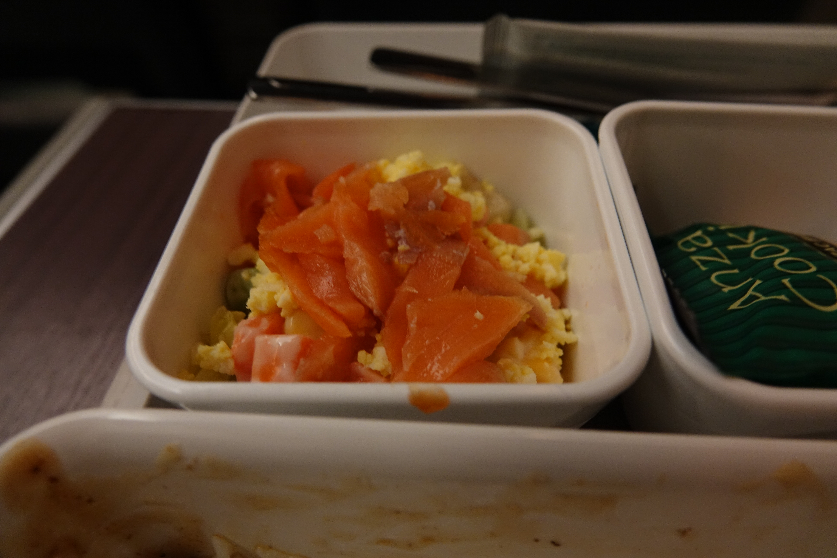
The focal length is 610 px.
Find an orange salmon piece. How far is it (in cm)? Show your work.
Pixel: (364, 253)
Edges: (339, 182), (382, 318)
Apparent size = sqrt((382 - 339)^2 + (318 - 182)^2) = 143 px
Physical size ≈ 2.8 cm
Depth = focal length * physical size / apparent size = 610 * 2.8 / 143 = 11.9 cm
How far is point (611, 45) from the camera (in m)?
0.170
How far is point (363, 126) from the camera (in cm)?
14.6
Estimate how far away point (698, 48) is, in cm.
16.8
